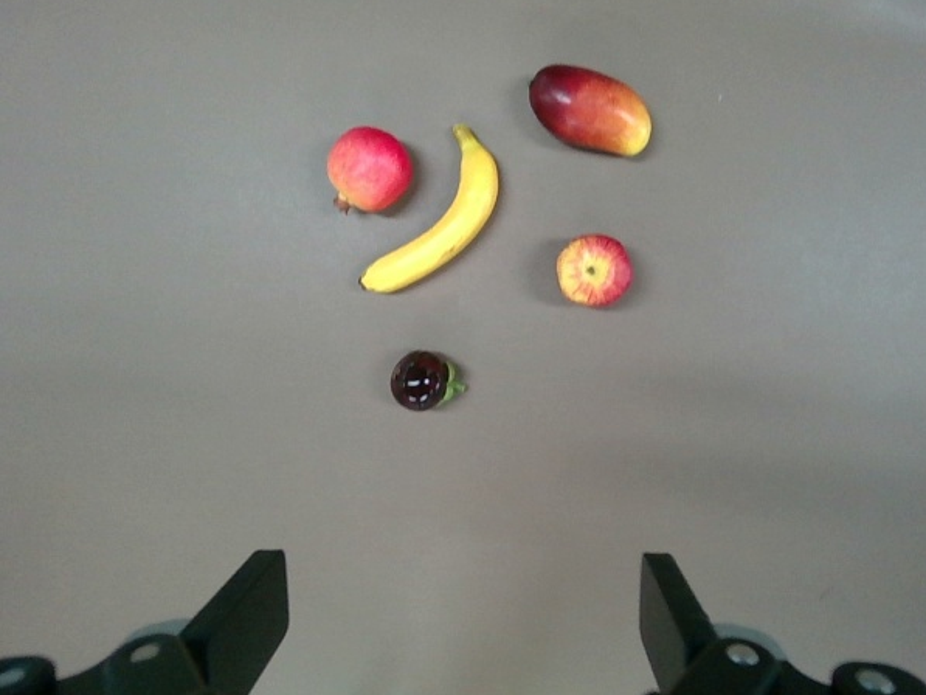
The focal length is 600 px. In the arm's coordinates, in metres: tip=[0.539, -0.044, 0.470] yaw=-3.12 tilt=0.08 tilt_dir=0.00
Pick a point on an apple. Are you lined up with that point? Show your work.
Apple: at (594, 269)
Where the gripper would land: (528, 376)
Offset right in the image ≈ 0.065 m
Offset up in the image ≈ 0.109 m
Image right, in the arm's axes = (cos(yaw), sin(yaw)) = (cos(-3.12), sin(-3.12)) = (-1.000, -0.022)
Image up, in the arm's axes = (-sin(yaw), cos(yaw)) = (0.022, -1.000)
Move = offset right × image right + offset up × image up = 0.065 × (-1.000, -0.022) + 0.109 × (0.022, -1.000) = (-0.063, -0.110) m
New position = tip + move = (0.539, -0.044) + (-0.063, -0.110) = (0.476, -0.154) m
Length of the move = √((-0.063)² + (-0.110)²) = 0.127 m
Lined up (within 0.02 m)? 0.127 ≥ 0.02, so no
